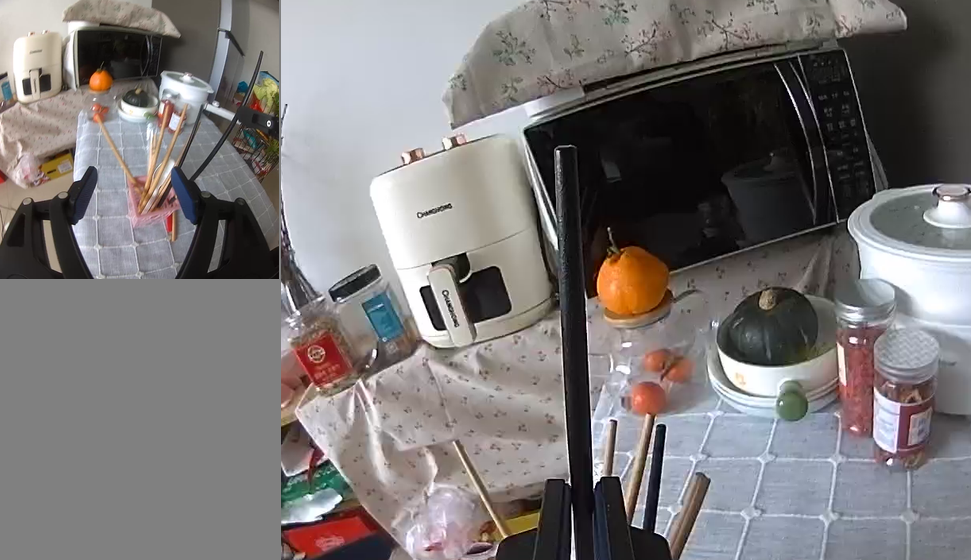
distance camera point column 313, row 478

Around 72.7 cm.

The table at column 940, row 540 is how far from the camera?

Around 28.9 cm.

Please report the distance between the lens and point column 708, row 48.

Around 54.5 cm.

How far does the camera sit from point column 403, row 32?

Around 77.8 cm.

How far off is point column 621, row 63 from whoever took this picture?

Around 53.2 cm.

